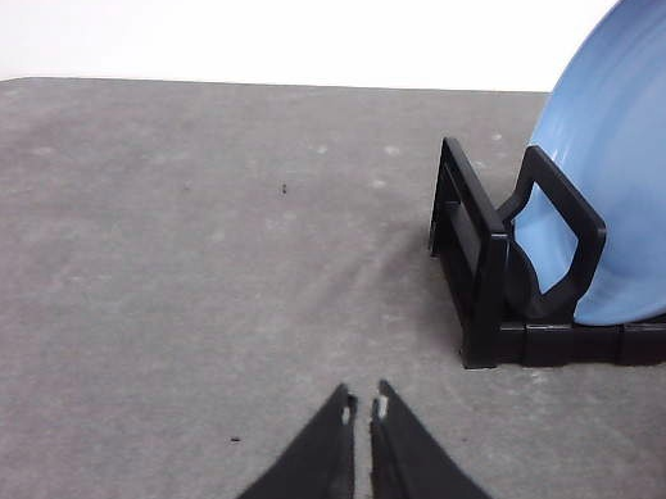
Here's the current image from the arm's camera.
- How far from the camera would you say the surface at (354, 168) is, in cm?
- 51.1 centimeters
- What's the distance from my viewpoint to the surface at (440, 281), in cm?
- 36.5 centimeters
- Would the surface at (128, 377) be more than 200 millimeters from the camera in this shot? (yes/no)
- yes
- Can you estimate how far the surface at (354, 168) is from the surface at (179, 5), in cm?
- 32.5 centimeters
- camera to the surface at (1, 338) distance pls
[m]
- 0.315 meters
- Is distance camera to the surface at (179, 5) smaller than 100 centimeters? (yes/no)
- yes
